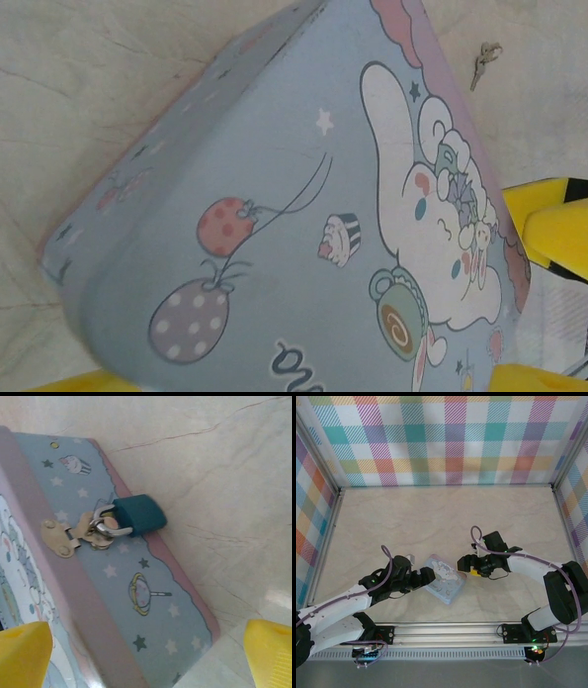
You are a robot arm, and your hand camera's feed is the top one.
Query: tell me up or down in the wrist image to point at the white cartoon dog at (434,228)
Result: up
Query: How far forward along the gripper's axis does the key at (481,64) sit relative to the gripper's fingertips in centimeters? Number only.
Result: 25.6
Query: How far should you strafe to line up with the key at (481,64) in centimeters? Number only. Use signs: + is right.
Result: 13.1
